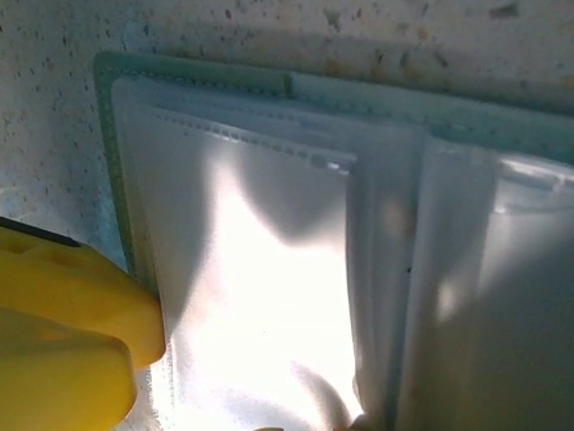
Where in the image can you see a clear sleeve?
[259, 283]

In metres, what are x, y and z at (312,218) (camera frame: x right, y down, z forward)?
(0.004, 0.001, 0.083)

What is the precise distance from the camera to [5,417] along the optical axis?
0.08m

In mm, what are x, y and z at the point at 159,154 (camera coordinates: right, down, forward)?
(-27, -13, 111)

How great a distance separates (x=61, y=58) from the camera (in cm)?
15.5

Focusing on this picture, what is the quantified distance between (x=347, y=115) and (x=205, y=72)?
3.8 cm

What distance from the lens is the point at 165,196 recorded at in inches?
4.47

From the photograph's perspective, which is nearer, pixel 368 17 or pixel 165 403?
pixel 368 17

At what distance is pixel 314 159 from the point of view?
7.9 centimetres

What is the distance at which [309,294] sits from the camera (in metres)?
0.09

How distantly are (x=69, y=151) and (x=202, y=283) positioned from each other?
0.09 metres

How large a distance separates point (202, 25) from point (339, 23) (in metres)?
0.04

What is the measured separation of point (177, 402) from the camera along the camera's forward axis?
0.476 ft

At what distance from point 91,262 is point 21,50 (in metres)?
0.09

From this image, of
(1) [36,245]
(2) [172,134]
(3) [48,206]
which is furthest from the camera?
(3) [48,206]

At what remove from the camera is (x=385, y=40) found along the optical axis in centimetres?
7.0

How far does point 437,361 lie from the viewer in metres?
0.07

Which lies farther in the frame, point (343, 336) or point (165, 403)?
point (165, 403)
